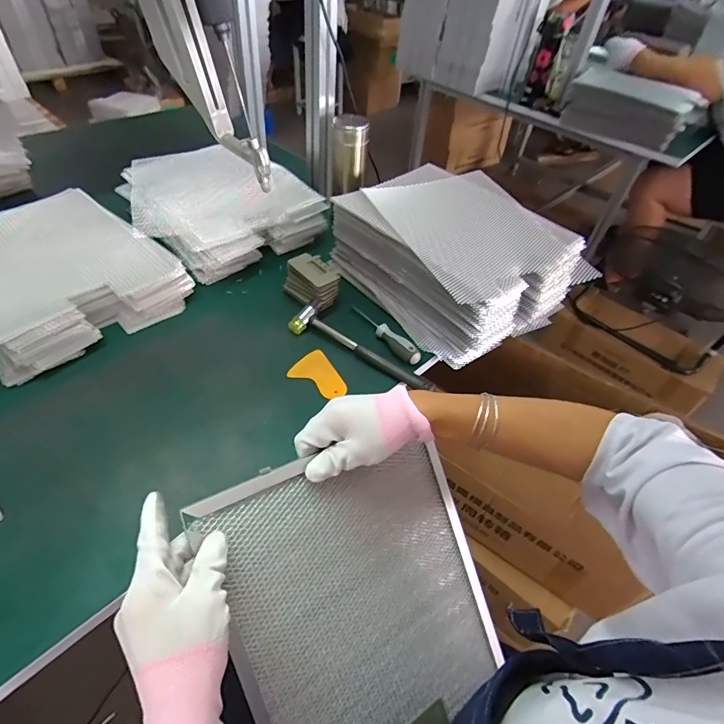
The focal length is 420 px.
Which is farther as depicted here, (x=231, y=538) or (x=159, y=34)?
(x=159, y=34)

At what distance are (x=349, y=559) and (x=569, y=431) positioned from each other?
0.235m

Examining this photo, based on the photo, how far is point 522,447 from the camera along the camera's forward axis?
37.8cm

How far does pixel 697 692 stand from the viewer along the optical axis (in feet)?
0.716

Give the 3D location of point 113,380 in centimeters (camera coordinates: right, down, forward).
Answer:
(-34.0, 2.5, 58.0)

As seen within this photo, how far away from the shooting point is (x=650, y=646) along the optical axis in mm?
243

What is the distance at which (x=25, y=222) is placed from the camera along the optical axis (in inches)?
27.15

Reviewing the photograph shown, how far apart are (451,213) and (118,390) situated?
599 mm

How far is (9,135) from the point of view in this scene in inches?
33.40

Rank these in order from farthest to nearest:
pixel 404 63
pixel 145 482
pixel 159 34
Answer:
1. pixel 404 63
2. pixel 145 482
3. pixel 159 34

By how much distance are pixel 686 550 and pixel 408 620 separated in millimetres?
270

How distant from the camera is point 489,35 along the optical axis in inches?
57.10

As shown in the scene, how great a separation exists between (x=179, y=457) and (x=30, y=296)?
12.46 inches

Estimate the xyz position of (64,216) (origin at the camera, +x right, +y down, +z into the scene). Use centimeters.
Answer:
(-49.2, -24.0, 70.1)

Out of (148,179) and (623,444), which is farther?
(148,179)

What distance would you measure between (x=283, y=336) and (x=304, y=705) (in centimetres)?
46.1

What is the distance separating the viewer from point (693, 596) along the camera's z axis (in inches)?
10.14

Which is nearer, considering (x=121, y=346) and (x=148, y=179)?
(x=121, y=346)

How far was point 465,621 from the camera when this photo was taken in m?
0.470

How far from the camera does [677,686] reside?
0.228 metres

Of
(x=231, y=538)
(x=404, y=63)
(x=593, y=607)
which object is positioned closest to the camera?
(x=231, y=538)

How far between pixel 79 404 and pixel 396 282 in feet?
1.591

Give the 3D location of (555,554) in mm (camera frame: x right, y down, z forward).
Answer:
(322, 321, 705)
